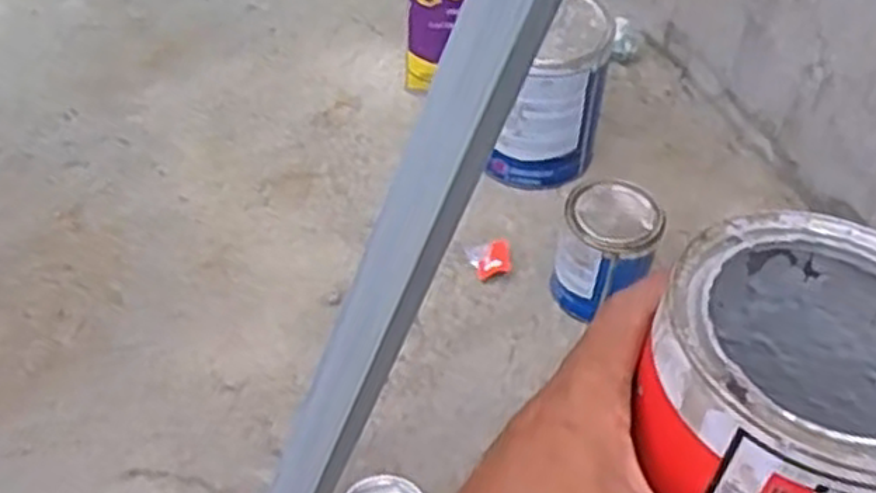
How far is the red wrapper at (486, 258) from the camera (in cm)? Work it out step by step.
Edge pixels: (468, 264), (510, 250)
Physical size ≈ 5.3 cm
Size in the image = √((510 - 468)² + (264 - 250)²) = 44 px
Focal length ≈ 920 px
Depth = focal length × physical size / size in the image = 920 × 5.3 / 44 = 110.8 cm
